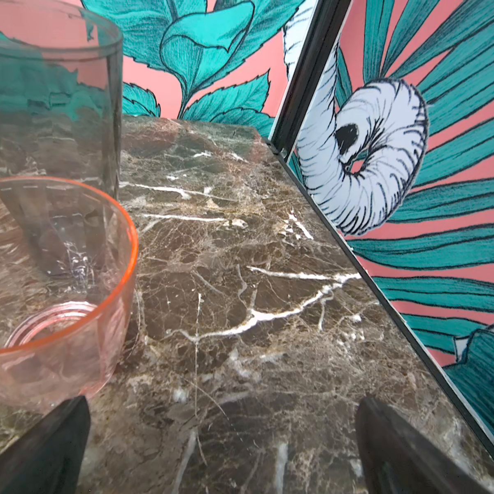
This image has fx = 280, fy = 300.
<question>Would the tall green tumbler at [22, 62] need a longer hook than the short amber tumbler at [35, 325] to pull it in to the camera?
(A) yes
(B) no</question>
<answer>(B)</answer>
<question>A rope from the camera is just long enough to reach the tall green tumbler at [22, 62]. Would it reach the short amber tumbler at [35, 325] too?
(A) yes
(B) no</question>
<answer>(B)</answer>
